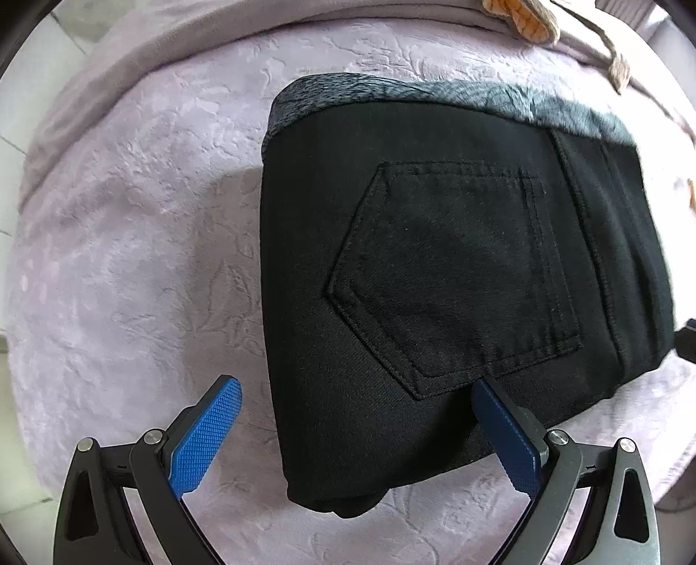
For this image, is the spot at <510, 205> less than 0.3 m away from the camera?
Yes

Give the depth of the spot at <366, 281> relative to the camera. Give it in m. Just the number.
0.109

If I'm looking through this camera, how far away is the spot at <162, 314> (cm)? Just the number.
15.8

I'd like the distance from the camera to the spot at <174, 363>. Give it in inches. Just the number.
6.0

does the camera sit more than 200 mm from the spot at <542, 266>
No

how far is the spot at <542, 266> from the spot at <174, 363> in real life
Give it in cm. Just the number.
22.7

